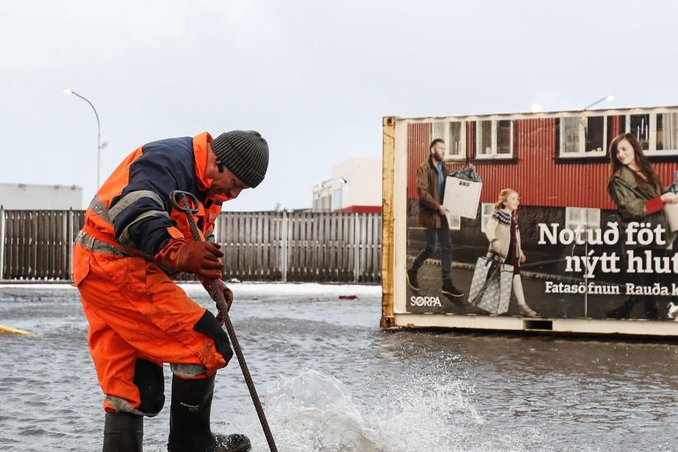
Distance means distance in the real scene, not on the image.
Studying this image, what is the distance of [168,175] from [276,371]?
546 centimetres

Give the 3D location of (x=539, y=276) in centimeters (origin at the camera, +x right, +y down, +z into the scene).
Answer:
(242, 61, 1343)

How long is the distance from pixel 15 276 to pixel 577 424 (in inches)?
982

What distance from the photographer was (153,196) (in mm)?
4307

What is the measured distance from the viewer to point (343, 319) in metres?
16.2

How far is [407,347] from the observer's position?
39.5ft

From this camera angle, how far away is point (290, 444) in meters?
5.52

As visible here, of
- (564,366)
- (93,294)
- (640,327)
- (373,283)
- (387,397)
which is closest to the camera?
(93,294)

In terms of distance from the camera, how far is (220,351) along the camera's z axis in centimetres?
454

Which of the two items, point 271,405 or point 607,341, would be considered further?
point 607,341

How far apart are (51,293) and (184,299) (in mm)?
20171

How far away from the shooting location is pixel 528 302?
13.5 m

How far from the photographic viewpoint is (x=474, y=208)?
13.8m

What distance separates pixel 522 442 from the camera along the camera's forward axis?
5936 mm

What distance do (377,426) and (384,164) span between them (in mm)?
9002

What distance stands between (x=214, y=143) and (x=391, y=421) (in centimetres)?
224

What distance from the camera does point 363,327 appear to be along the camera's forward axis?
48.8ft

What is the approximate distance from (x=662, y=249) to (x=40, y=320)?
836 centimetres

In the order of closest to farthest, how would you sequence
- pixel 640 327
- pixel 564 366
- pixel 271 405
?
1. pixel 271 405
2. pixel 564 366
3. pixel 640 327

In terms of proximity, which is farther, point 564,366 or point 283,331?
point 283,331

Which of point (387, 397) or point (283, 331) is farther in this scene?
point (283, 331)

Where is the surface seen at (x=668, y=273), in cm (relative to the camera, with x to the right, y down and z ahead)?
(378, 54, 1264)

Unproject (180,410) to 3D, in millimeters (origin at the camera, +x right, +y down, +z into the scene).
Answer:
(-657, 766, 4684)
